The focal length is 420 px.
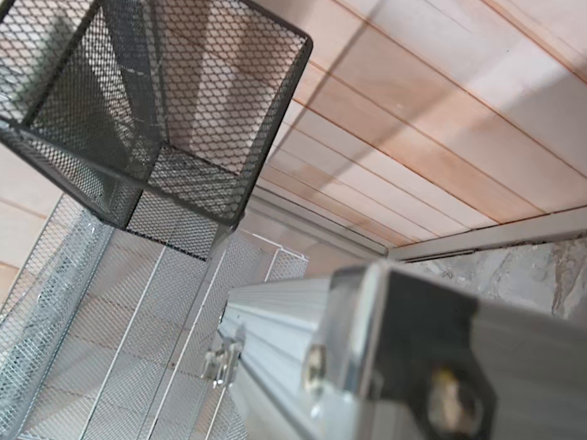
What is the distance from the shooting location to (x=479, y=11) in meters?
0.241

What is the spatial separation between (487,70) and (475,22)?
0.123ft

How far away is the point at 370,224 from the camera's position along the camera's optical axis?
617 millimetres

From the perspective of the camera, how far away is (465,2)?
240 mm

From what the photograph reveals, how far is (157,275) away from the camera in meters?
0.610

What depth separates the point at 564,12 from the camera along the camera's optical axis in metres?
0.218

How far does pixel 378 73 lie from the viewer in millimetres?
331

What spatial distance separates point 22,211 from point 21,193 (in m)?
0.022

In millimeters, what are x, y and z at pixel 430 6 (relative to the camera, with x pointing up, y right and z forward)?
(123, 86, 253)

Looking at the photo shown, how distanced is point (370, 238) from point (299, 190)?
14.4 cm

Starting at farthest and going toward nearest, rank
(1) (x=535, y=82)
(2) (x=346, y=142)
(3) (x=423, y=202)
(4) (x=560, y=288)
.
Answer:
(3) (x=423, y=202) > (2) (x=346, y=142) > (4) (x=560, y=288) > (1) (x=535, y=82)

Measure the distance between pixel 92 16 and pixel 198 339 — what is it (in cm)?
46.4

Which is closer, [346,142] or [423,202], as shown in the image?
[346,142]

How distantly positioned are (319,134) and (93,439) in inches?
18.29

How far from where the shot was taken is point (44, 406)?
0.573 metres

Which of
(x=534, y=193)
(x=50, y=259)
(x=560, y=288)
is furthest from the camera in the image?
(x=50, y=259)

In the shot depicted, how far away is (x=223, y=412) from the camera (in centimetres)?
59.1

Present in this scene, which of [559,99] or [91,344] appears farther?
[91,344]

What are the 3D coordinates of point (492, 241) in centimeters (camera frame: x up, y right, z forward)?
(-2.1, 21.5, 42.8)

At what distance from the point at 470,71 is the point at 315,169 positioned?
0.875 ft

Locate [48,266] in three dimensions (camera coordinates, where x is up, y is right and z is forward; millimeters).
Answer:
(-55, -301, 573)

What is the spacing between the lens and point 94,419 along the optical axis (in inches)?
22.77

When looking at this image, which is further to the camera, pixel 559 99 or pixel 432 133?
pixel 432 133
